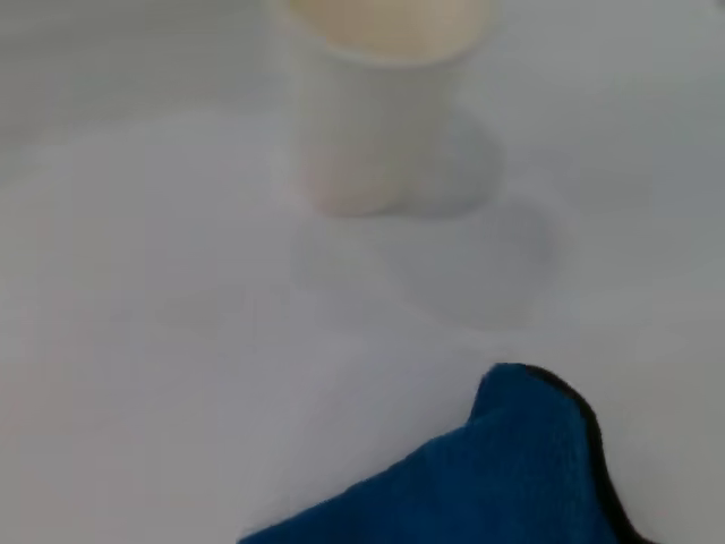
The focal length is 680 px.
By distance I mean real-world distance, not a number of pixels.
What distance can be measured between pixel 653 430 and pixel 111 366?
0.182 m

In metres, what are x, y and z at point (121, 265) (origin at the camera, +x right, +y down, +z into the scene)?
(-0.090, -0.003, 0.250)

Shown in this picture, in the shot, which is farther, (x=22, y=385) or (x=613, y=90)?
(x=613, y=90)

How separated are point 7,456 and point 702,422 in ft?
0.740

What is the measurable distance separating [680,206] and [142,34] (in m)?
0.252

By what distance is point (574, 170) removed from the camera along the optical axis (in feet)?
0.974

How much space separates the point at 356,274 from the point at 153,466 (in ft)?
0.315

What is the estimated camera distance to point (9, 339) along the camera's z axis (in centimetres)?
23.1

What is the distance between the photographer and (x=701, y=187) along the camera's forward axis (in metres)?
0.298

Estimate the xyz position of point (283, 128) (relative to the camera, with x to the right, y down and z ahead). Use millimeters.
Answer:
(-37, -62, 295)

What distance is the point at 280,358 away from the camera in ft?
0.773

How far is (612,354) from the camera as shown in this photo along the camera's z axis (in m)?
0.248

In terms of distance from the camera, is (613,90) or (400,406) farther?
(613,90)

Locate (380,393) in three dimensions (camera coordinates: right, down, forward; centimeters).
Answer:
(0.3, 4.1, 23.2)

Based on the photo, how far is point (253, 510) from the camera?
0.207 m

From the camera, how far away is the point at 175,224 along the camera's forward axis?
10.33 inches

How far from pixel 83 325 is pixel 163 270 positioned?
0.033m

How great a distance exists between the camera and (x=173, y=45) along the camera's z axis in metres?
0.318

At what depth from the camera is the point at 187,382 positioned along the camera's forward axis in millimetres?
228

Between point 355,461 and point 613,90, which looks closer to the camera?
point 355,461

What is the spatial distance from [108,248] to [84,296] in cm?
2.1
